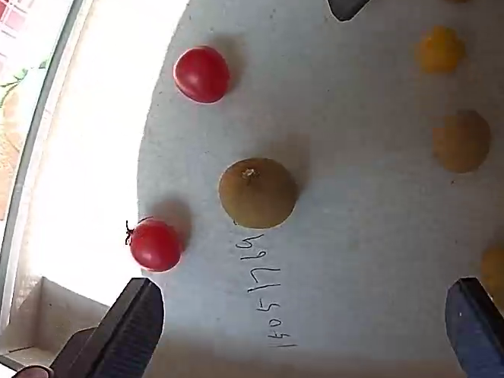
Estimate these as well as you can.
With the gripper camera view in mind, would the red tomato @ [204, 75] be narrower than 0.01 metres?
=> nope
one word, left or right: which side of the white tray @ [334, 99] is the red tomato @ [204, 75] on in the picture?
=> left
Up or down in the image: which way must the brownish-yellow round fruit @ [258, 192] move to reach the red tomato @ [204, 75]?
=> up
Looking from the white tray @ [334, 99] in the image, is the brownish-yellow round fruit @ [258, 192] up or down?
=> down
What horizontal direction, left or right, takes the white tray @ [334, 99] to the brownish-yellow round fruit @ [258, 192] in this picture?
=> left
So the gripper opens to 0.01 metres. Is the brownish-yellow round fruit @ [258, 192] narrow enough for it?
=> nope
